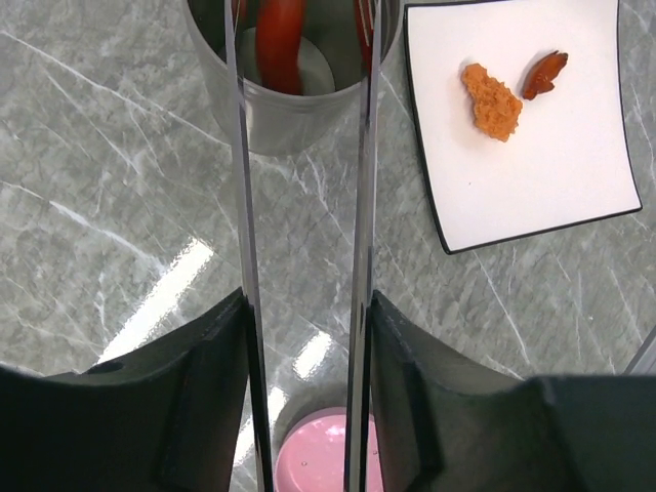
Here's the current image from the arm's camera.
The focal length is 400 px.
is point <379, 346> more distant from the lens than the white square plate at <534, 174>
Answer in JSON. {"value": false}
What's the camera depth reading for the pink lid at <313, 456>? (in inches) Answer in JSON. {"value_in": 14.0}
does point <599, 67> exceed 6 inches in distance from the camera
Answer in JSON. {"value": true}
